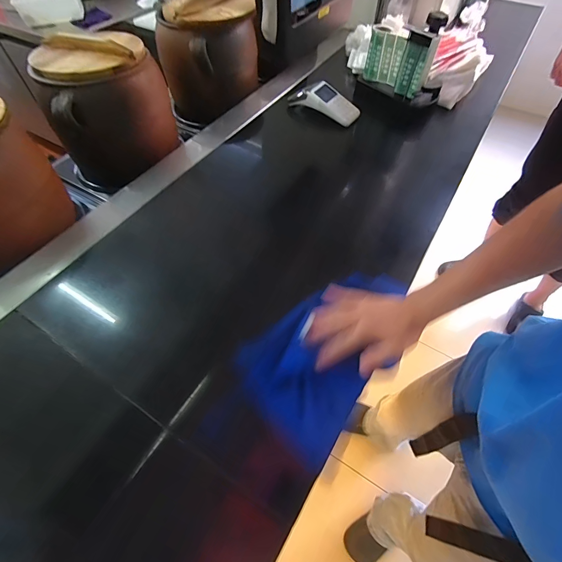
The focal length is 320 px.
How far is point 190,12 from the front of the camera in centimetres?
76.6

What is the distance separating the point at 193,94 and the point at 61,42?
0.321m

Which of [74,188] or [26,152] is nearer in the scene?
[26,152]

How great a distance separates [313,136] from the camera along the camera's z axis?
999 mm

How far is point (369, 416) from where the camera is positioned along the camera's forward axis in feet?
3.812

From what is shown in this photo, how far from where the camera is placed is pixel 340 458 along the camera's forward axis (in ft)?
3.855

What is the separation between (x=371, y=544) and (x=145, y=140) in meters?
1.344

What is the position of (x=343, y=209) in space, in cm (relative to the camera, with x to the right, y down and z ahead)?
(22.6, -25.9, 116.7)

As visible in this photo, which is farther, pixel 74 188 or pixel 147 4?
pixel 147 4

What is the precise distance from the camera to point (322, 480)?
1.190m

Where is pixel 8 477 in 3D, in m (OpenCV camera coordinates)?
(-0.394, 0.283, 0.466)

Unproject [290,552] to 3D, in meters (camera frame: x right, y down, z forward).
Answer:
(0.035, 0.978, 1.161)

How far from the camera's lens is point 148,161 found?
76.3 centimetres

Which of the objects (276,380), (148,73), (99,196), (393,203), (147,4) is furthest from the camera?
(147,4)

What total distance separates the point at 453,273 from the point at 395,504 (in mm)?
872

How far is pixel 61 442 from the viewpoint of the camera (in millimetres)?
550

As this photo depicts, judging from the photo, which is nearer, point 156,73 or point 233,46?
point 156,73

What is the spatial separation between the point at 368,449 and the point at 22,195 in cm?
124.4

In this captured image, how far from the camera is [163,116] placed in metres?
0.737

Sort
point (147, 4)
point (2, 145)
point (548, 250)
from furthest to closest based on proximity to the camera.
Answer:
1. point (147, 4)
2. point (2, 145)
3. point (548, 250)

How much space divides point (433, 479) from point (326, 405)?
3.199ft

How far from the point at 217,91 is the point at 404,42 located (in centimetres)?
47.7

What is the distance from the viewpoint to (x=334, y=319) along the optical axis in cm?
45.6
